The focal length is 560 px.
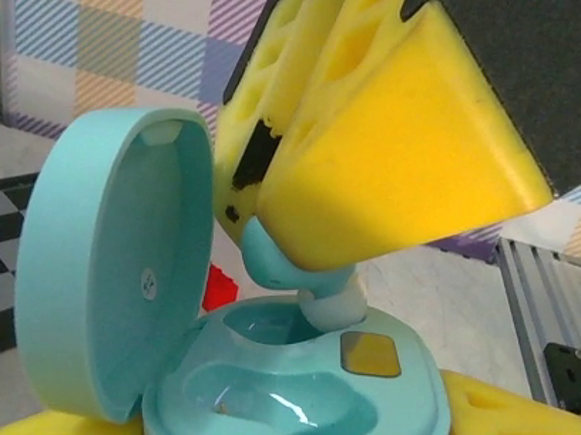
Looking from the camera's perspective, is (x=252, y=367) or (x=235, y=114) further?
(x=235, y=114)

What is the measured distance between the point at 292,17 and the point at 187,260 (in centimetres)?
5.7

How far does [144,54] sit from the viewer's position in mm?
732

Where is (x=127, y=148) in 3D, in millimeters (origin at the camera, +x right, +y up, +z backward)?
(-18, 8, -63)

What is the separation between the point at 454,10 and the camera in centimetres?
6.8

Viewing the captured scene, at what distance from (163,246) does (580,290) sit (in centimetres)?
70.8

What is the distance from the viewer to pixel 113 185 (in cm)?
6.1

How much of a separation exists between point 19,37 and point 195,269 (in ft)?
2.60

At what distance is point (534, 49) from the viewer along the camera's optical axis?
0.247ft

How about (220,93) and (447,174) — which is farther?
(220,93)

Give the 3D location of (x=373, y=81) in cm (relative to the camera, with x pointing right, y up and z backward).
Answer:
(1.1, 1.7, -7.0)

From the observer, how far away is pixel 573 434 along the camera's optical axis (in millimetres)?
67

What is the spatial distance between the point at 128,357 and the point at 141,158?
0.94 inches

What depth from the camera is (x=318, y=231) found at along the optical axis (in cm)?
8.1

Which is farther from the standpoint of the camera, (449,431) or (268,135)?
(268,135)

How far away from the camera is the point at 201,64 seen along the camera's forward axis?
724mm

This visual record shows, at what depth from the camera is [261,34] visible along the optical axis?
0.408 feet

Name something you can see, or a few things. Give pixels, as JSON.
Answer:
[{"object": "case", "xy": [288, 421]}]
